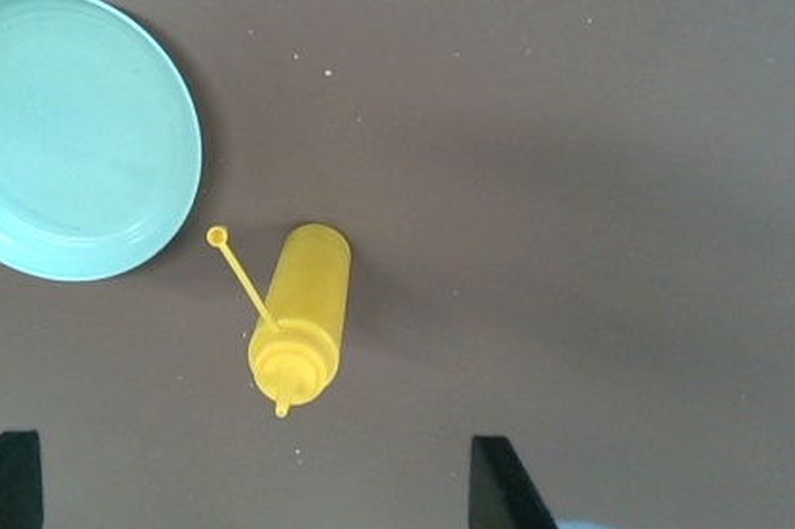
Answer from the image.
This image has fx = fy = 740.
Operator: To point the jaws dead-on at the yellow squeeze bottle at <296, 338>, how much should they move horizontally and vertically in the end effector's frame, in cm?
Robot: Shift 0.5 cm right and 4.1 cm down.
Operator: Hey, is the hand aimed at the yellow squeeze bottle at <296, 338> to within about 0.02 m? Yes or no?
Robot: No
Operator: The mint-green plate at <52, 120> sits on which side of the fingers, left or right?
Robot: The answer is left.
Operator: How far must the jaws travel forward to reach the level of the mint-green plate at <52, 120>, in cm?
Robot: Estimated 34.5 cm.
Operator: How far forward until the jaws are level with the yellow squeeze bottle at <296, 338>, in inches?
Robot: 7.9 in or so.
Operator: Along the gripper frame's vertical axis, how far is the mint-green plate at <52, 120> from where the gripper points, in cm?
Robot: The gripper should go 6.5 cm up.
